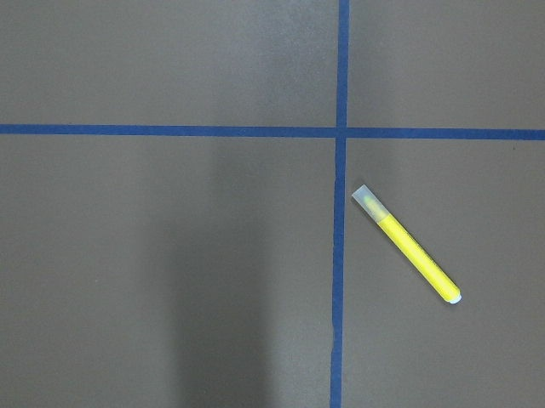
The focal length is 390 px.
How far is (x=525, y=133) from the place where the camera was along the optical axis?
1.198 ft

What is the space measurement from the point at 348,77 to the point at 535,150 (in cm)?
18.6

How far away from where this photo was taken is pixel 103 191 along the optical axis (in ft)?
1.266

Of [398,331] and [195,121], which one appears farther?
[195,121]

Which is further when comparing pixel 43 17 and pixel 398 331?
pixel 43 17

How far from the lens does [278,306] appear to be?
36.9 centimetres

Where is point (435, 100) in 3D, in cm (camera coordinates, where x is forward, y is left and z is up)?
(37.2, -15.4, 9.7)

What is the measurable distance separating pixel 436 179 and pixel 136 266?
297 millimetres

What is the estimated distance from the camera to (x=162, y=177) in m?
0.383

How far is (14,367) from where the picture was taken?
38.0 cm

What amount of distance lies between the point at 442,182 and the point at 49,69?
40.3 centimetres

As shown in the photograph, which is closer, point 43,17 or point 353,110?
point 353,110

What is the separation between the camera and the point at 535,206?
36.1 cm

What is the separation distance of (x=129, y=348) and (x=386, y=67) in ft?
1.194

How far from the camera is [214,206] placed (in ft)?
1.242

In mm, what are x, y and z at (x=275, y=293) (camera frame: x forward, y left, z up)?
(370, -3, -86)

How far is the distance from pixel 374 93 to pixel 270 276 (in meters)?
0.201

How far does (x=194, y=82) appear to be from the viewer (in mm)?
387

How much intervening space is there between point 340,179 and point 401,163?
5.9 cm

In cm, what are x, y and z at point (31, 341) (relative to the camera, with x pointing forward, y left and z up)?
(38.1, 23.4, -13.5)

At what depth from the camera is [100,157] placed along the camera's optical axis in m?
0.388
